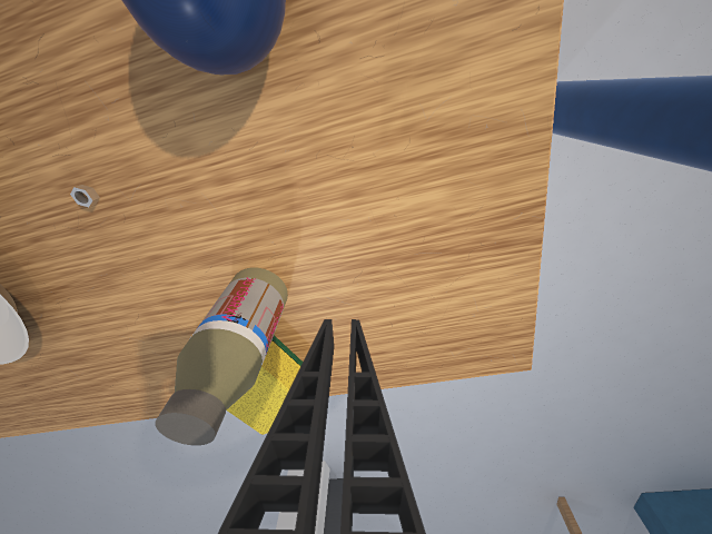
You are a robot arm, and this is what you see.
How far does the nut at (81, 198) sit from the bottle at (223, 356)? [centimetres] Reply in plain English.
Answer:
That's roughly 16.2 cm.
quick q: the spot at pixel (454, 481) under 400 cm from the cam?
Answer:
Yes.
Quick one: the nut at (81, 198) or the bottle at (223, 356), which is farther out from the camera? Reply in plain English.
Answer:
Looks like the nut.
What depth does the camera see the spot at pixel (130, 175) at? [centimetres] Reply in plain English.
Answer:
Roughly 19.9 cm from the viewpoint.
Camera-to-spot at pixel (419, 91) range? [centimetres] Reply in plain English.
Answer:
It's 16.7 cm away.
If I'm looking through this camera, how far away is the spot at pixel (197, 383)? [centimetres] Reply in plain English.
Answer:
I'd say 15.4 cm.
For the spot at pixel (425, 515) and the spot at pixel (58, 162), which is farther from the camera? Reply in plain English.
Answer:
The spot at pixel (425, 515).
